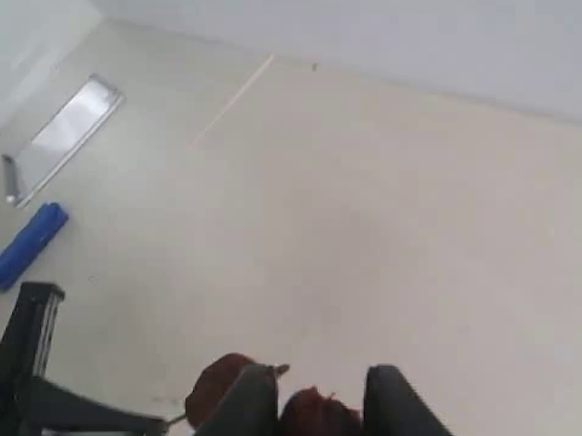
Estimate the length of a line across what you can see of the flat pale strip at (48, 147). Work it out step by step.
True size: about 28.9 cm
Edge pixels: (6, 190), (109, 87)
Size in the image = sqrt((109 - 6)^2 + (190 - 87)^2) = 146 px
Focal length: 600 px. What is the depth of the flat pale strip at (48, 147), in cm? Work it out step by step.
Distance = focal length * true size / size in the image = 600 * 28.9 / 146 = 118.8 cm
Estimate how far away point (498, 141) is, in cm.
45.8
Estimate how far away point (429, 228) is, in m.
0.438
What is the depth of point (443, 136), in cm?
49.9
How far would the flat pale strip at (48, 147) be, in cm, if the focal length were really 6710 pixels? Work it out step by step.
Distance = focal length * true size / size in the image = 6710 * 28.9 / 146 = 1328.2 cm
